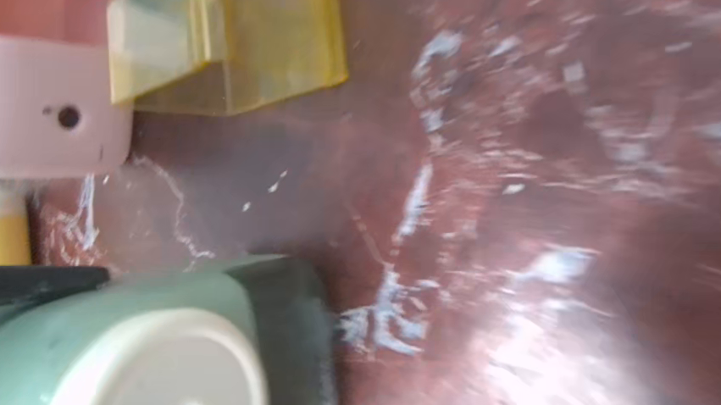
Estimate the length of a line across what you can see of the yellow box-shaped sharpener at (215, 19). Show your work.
Physical span ≈ 6.8 cm
Edge pixels: (108, 26), (339, 11)
Span in pixels = √((339 - 108)² + (26 - 11)²) = 231 px
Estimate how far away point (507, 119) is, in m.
0.150
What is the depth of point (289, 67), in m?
0.157
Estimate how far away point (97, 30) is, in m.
0.230
